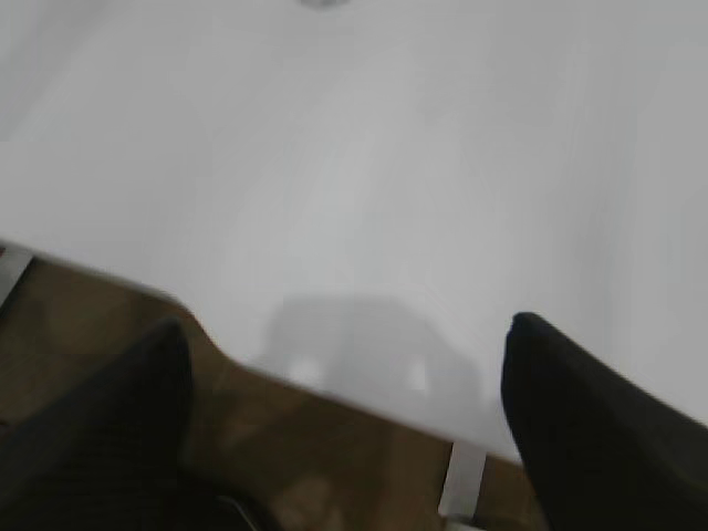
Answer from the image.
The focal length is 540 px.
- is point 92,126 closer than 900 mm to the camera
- Yes.
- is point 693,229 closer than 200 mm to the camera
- No.
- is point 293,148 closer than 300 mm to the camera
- No.
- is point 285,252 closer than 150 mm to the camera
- No.
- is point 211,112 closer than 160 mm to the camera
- No.
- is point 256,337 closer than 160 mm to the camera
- No.
